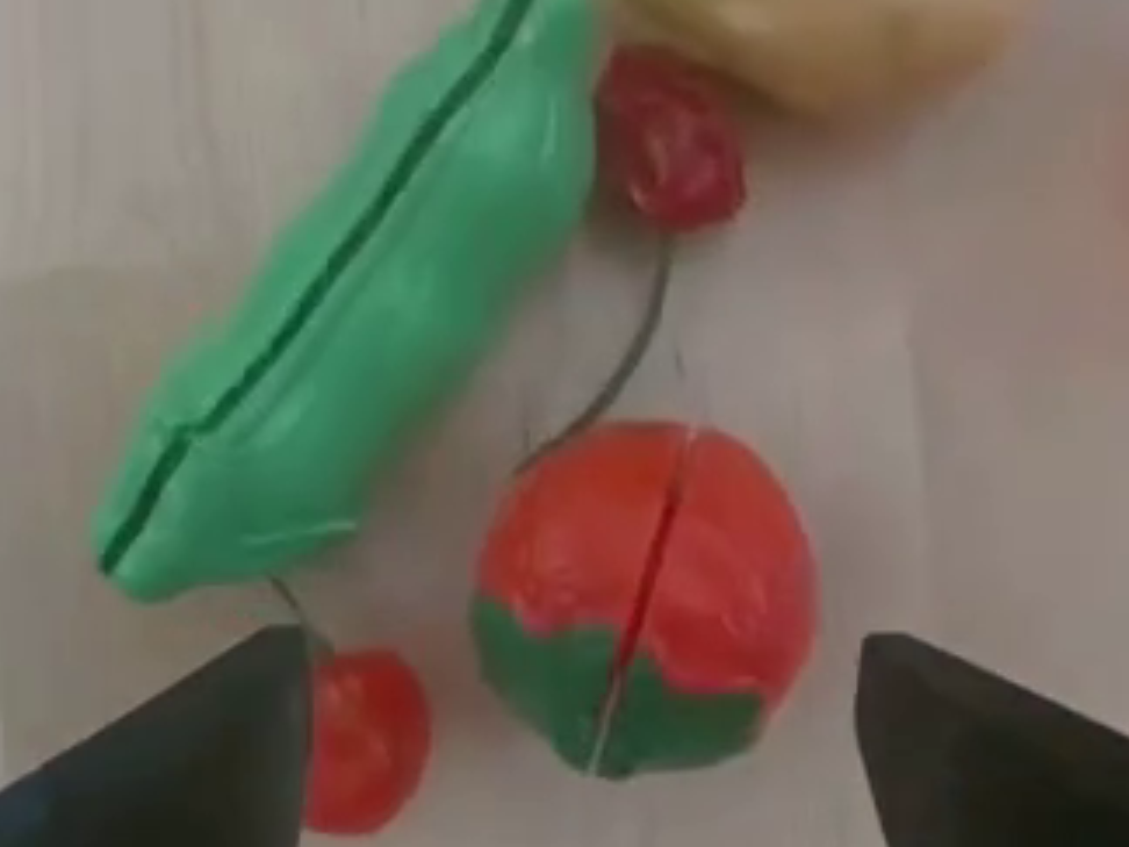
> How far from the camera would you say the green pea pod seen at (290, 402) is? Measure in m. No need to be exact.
roughly 0.14 m
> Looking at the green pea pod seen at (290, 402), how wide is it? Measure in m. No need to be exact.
roughly 0.03 m
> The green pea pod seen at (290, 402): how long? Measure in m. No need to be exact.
roughly 0.09 m
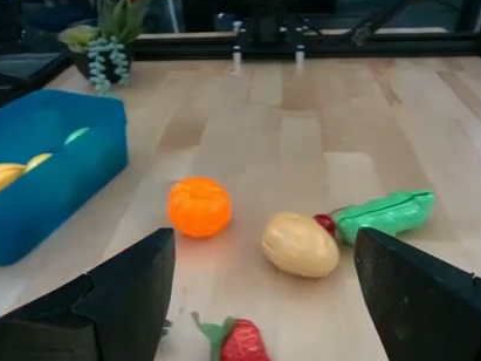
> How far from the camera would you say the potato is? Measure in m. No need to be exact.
roughly 0.26 m
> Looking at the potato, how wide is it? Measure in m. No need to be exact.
roughly 0.05 m
